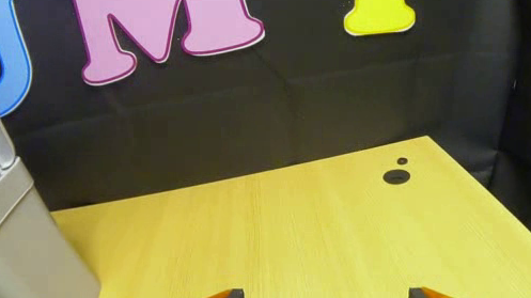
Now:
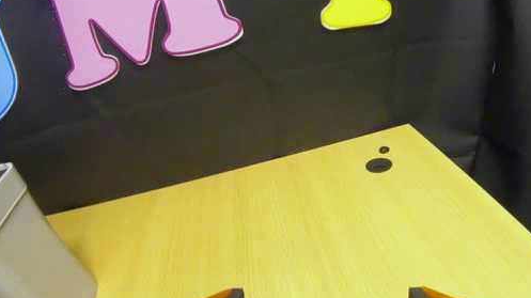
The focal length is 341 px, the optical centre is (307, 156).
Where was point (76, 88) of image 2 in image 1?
[92, 83]
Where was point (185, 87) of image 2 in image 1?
[203, 87]
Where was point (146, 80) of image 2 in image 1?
[164, 79]
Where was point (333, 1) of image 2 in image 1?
[357, 7]
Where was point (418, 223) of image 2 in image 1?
[434, 237]
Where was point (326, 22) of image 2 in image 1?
[349, 28]
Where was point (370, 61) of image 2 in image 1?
[391, 69]
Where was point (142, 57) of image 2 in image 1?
[161, 55]
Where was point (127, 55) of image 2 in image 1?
[146, 52]
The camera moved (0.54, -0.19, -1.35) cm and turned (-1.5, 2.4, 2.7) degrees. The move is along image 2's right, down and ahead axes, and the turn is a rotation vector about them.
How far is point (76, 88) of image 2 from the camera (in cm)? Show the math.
In image 1: (92, 83)
Lens distortion: too large to triangulate
Depth by eye ≈ 53.2 cm
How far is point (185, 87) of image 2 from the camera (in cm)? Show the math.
In image 1: (203, 87)
Lens distortion: too large to triangulate
Depth by eye ≈ 59.9 cm
